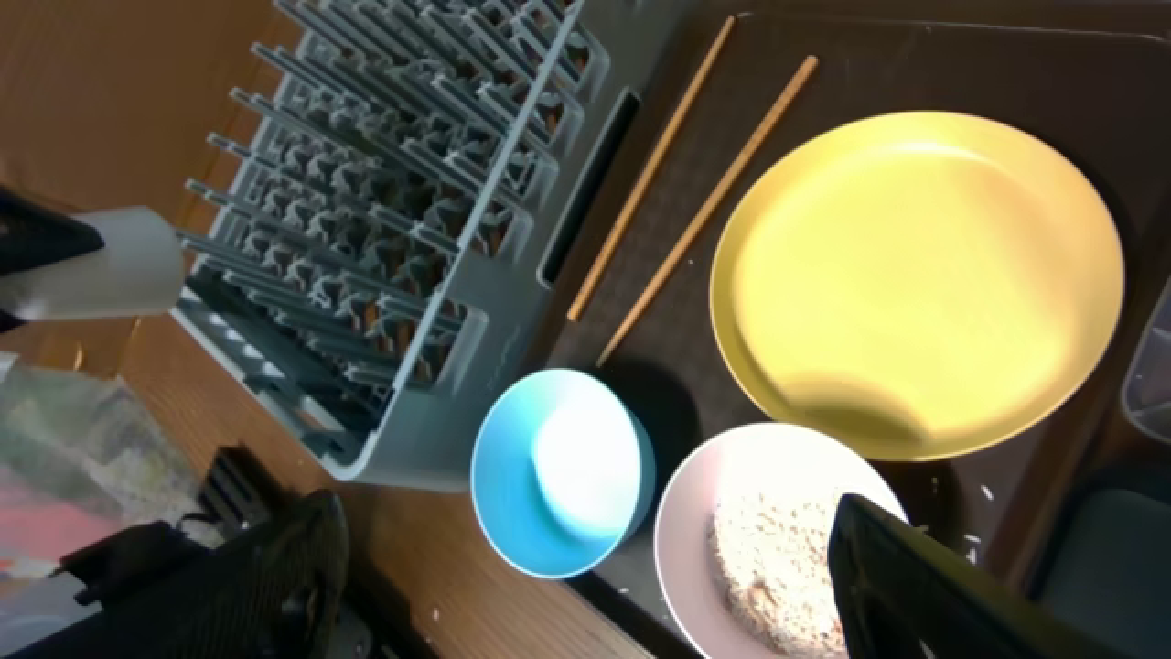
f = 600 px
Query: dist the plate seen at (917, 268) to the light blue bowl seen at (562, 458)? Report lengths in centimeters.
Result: Straight line: 24.0cm.
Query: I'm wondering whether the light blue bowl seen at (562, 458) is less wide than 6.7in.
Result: Yes
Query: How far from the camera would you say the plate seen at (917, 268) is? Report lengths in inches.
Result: Roughly 12.3in.
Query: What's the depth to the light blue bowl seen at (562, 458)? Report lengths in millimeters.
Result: I'd say 397mm.
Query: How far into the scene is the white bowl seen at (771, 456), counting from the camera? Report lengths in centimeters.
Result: It's about 29.8cm away.
